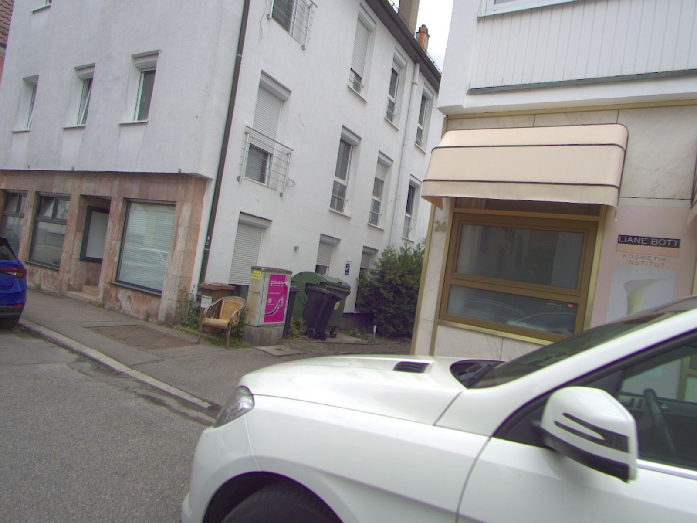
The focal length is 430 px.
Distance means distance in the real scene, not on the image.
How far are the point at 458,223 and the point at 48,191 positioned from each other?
35.2ft

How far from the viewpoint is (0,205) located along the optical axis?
1528 centimetres

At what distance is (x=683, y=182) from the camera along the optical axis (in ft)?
13.4

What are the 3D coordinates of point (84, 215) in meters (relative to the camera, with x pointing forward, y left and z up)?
(10.38, 6.19, 1.04)

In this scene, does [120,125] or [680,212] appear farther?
[120,125]

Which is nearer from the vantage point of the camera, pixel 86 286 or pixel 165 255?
pixel 165 255

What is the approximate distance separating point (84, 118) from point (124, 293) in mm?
4904

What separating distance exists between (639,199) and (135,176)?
29.3ft

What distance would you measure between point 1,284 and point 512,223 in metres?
6.93

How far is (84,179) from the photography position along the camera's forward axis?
33.5ft

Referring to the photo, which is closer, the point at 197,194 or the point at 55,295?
the point at 197,194

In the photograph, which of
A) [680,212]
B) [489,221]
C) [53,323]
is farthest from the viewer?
[53,323]

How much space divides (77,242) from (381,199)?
8613 millimetres

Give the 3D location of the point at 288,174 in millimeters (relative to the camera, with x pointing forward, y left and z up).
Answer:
(10034, 1371, 1918)

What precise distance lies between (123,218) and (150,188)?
3.55ft

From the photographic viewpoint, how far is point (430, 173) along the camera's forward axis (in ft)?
15.3

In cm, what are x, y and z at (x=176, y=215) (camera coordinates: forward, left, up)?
(835, 327, 84)

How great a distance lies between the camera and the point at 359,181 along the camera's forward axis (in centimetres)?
1265

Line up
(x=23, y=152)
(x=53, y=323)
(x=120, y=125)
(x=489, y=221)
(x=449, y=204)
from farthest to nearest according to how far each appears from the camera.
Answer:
(x=23, y=152) → (x=120, y=125) → (x=53, y=323) → (x=449, y=204) → (x=489, y=221)

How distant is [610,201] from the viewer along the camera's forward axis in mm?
3692

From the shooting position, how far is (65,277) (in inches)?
407

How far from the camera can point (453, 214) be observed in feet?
17.3

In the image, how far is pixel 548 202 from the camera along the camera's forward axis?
3934 mm
